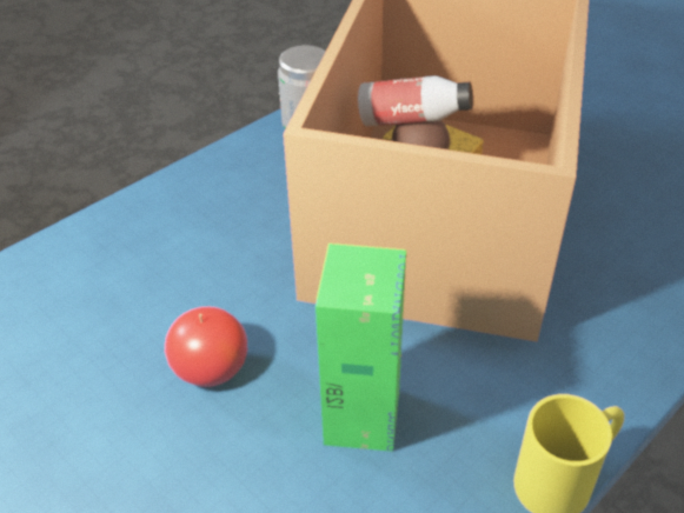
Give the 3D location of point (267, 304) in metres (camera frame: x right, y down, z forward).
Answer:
(-0.079, 0.051, 0.894)

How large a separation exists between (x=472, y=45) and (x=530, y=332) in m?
0.40

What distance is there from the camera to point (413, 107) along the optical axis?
2.835ft

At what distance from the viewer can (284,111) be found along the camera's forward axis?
109.1 cm

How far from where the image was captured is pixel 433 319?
2.837 feet

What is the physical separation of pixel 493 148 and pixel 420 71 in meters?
0.14

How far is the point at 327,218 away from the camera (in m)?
0.80

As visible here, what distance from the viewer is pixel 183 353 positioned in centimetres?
77.4

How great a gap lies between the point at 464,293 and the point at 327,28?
1.93 metres

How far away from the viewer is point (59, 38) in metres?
2.56

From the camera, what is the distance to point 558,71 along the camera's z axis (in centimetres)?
103.4

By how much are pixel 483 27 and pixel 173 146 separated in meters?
1.30

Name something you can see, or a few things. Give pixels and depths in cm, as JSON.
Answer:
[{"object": "bottle", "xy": [412, 100], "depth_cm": 86.2}, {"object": "box", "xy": [360, 345], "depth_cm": 65.8}, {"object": "mug", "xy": [566, 440], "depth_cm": 73.0}]

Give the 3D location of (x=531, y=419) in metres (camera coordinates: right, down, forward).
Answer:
(0.157, 0.135, 0.675)

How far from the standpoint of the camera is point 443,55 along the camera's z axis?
41.84 inches

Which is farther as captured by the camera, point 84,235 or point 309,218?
point 84,235
